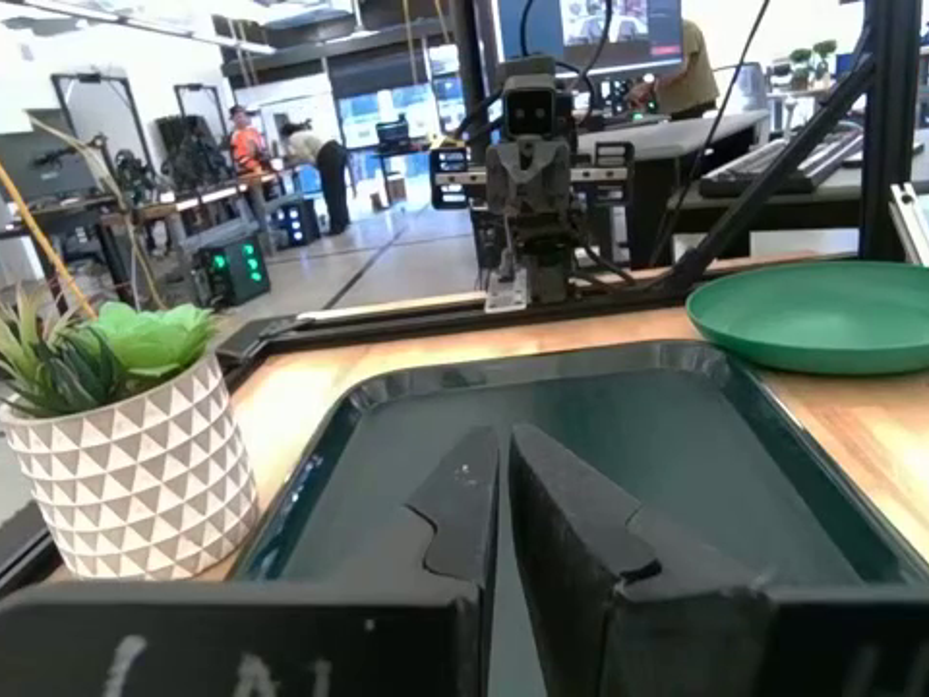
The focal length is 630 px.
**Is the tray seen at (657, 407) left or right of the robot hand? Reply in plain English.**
The tray seen at (657, 407) is positioned to the gripper's right.

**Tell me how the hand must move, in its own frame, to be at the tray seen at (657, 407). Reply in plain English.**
Using the gripper's own axes, the move from the fingertips to the tray seen at (657, 407) is 6.3 inches to the right, 6.2 inches down and 14.4 inches forward.

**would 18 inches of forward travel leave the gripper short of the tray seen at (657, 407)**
no

